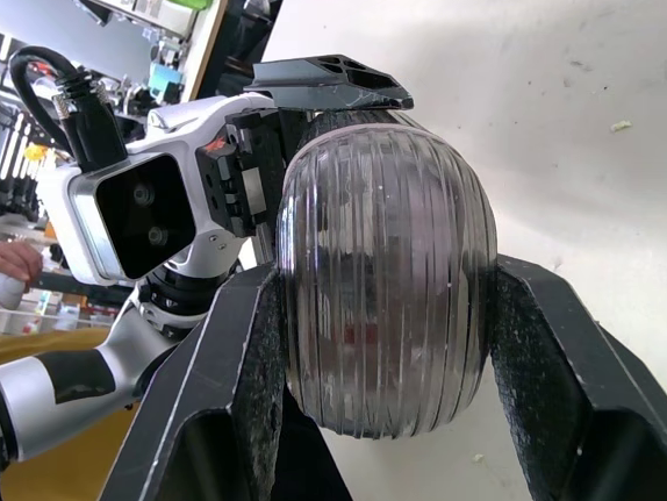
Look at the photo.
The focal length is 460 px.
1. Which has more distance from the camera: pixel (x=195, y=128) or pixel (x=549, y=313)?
pixel (x=195, y=128)
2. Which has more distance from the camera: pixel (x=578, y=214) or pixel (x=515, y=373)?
pixel (x=578, y=214)
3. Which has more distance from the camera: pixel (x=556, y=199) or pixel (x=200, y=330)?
pixel (x=556, y=199)
